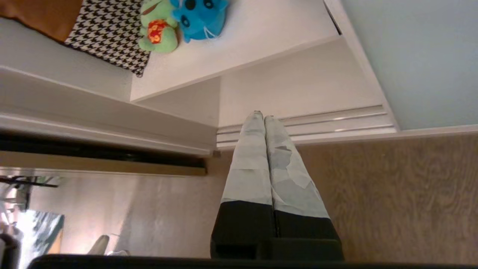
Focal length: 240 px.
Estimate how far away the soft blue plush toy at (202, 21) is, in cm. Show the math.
True size ≈ 10.8 cm
Edge pixels: (178, 21), (224, 21)
Size in pixels = 224 − 178 = 46 px
Depth = focal length × true size ÷ size in pixels = 240 × 10.8 ÷ 46 = 56.3 cm
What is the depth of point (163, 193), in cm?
148.0
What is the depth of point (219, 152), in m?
1.250
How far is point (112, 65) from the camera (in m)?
0.793
